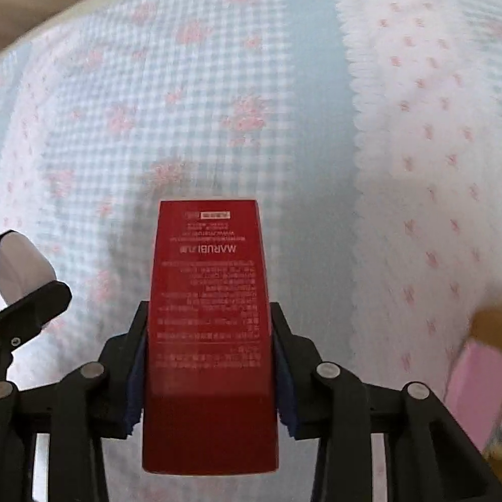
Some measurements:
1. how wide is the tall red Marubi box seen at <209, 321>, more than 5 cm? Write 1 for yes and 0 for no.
0
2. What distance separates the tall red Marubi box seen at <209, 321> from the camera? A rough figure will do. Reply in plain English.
The distance between the lens and the tall red Marubi box seen at <209, 321> is 0.10 m.
